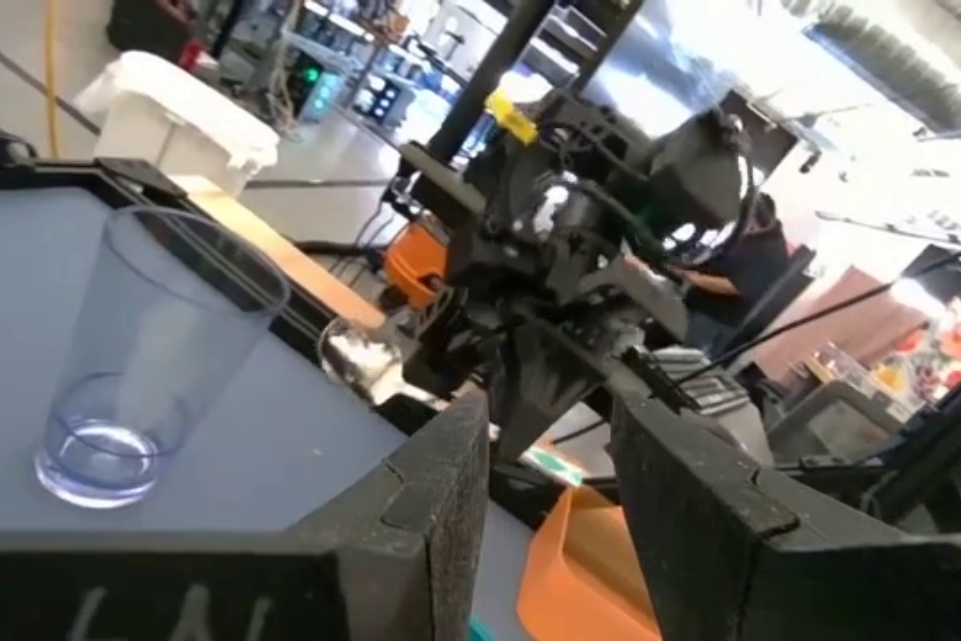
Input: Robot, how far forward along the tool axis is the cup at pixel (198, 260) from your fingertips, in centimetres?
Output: 20 cm.
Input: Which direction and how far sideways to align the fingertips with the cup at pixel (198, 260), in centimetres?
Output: Left 17 cm.
